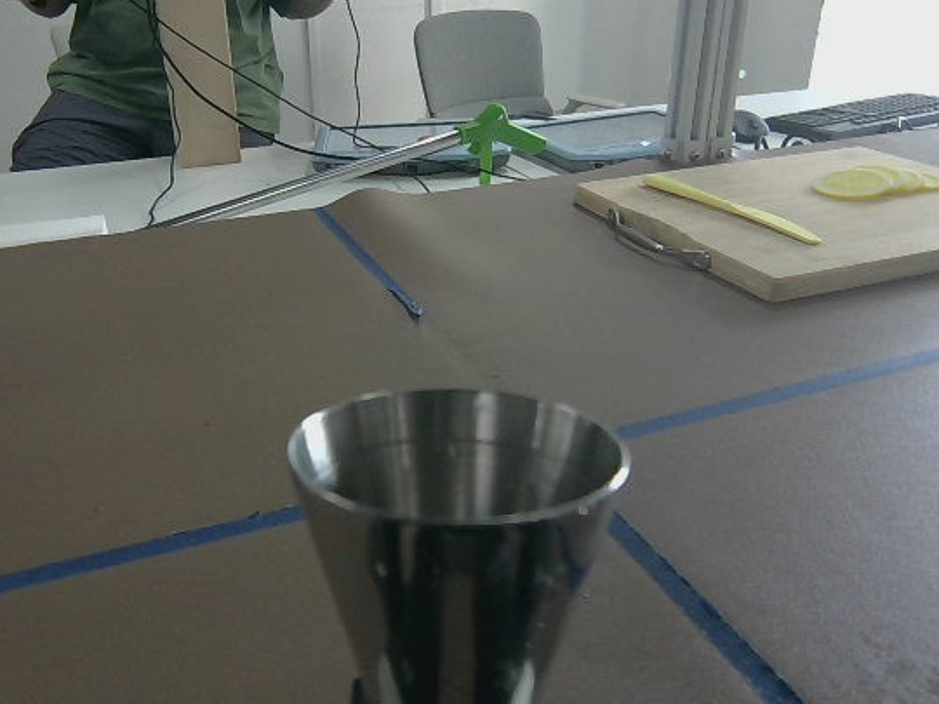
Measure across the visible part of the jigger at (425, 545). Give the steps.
Real size ~ 6.0 cm
Edges: (315, 545), (597, 545)
Size in pixels = 597 - 315 = 282 px
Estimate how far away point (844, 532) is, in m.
0.316
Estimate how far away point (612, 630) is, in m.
0.275
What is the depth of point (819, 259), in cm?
53.0
